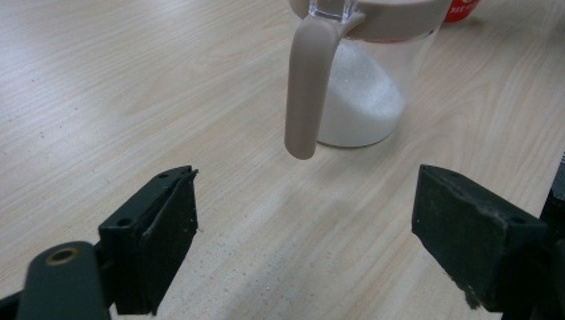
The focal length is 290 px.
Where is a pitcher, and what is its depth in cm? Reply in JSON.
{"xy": [352, 72], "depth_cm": 14.5}
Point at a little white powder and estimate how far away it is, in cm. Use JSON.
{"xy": [365, 103], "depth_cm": 16.0}
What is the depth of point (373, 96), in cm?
15.8
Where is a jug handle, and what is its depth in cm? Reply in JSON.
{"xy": [320, 32], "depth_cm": 10.9}
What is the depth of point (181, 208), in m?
0.085
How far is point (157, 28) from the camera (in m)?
0.282
